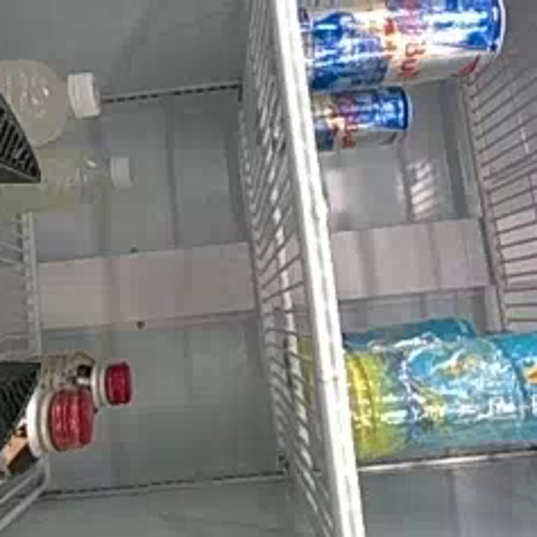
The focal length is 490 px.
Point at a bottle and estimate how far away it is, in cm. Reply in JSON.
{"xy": [506, 390], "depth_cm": 28.2}
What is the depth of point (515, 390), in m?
0.281
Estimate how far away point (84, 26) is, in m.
0.456
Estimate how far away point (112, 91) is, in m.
0.584
